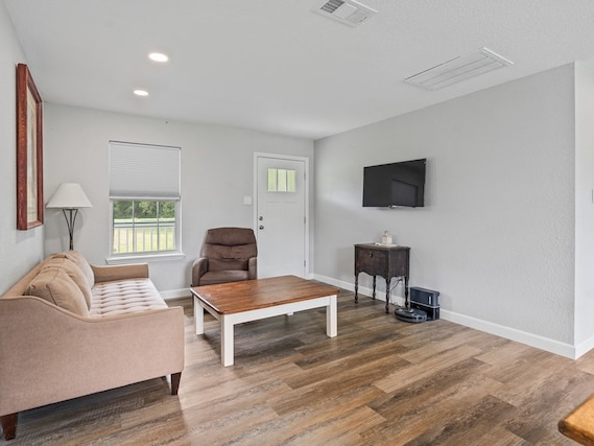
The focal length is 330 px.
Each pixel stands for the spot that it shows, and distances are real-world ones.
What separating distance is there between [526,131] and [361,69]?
1568mm

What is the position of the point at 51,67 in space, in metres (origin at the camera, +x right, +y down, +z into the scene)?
(-2.09, -1.32, 2.78)

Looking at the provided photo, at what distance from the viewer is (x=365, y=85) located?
3186mm

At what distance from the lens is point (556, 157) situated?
2779mm

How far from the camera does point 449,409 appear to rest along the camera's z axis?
1.99m

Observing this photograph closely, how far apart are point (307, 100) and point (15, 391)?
10.9 feet

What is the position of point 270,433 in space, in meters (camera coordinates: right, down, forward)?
(-0.14, 1.12, 1.75)

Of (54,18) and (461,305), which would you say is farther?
(461,305)

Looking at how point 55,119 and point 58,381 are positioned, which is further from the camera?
point 55,119

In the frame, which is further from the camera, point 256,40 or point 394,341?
point 394,341

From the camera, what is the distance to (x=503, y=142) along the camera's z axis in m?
3.13

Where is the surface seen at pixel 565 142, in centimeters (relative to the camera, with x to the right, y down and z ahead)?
(218, -65, 273)

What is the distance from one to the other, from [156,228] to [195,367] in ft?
8.00

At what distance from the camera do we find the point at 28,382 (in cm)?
167

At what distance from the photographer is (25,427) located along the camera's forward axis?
1.78m

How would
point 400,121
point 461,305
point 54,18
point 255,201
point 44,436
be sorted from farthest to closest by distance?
point 255,201 → point 400,121 → point 461,305 → point 54,18 → point 44,436

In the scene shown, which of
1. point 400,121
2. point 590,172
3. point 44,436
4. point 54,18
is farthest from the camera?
point 400,121

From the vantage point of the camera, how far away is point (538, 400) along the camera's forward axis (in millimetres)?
2100

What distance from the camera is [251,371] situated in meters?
2.43

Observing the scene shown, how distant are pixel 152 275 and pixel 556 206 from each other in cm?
439

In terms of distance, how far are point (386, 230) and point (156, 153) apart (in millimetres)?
3169

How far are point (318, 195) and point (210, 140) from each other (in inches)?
78.0

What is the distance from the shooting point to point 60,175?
3.73 meters
